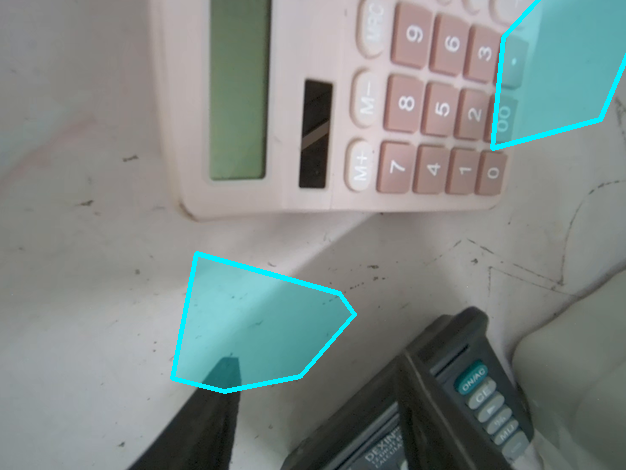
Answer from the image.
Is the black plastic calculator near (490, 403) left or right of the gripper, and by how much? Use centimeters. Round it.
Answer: right by 8 cm
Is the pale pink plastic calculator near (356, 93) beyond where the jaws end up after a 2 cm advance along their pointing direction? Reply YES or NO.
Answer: YES
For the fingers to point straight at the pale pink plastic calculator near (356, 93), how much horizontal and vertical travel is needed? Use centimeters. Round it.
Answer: right by 1 cm, up by 8 cm
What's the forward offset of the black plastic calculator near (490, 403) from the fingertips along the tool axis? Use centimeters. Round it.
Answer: 2 cm
